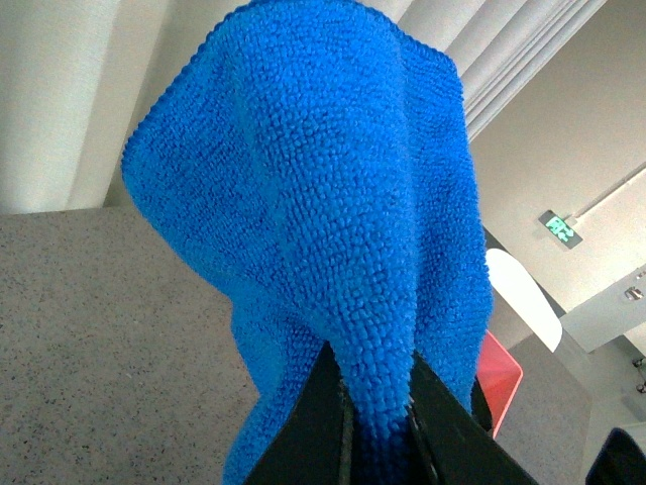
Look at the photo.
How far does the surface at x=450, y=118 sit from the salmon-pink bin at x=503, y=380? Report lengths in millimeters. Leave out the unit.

531

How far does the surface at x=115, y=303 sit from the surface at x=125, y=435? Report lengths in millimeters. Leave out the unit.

137

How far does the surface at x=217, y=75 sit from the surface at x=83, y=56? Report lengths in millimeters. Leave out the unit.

295

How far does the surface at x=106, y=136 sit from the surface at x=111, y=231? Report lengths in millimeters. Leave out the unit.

123

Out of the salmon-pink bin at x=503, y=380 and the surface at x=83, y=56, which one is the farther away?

salmon-pink bin at x=503, y=380

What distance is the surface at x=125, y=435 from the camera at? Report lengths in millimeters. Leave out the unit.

334

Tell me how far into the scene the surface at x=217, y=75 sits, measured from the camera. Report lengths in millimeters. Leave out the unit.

102

